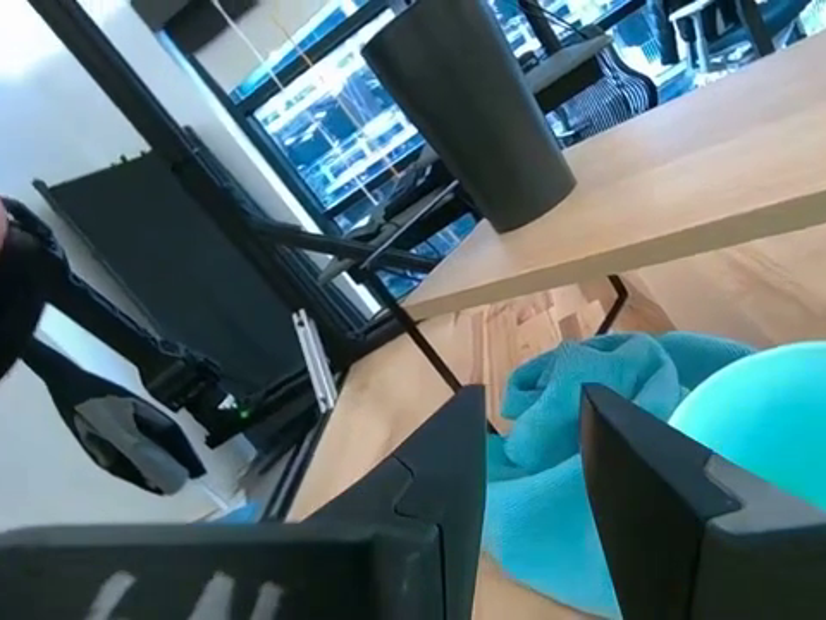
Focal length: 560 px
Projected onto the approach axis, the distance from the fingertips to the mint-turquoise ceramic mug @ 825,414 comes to 0.09 meters.
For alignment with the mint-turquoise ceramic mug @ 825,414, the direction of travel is right.
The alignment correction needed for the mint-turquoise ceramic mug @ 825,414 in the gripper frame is 0.12 meters right and 0.06 meters down.
